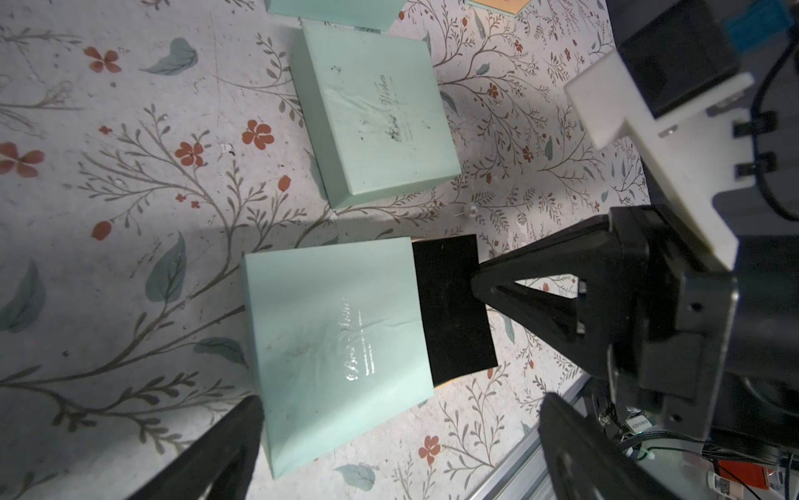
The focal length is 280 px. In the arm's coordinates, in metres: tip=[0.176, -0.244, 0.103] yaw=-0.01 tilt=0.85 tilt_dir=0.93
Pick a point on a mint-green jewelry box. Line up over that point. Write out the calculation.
Mint-green jewelry box: pixel (364, 77)
Spot straight below the gripper: (344, 379)
Offset right in the image ≈ 0.008 m
Offset up in the image ≈ 0.159 m
Image right, in the arm's axes = (cos(yaw), sin(yaw)) = (cos(-0.01), sin(-0.01)) = (1.000, -0.010)
Image up, in the arm's axes = (-sin(yaw), cos(yaw)) = (0.010, 1.000)
Move = offset right × image right + offset up × image up = 0.008 × (1.000, -0.010) + 0.159 × (0.010, 1.000) = (0.010, 0.159) m
Target = tip + move = (0.176, -0.244) + (0.010, 0.159) = (0.186, -0.085) m
Distance to move = √(0.010² + 0.159²) = 0.159 m
Lined up before moving (within 0.02 m)? 0.159 ≥ 0.02, so no
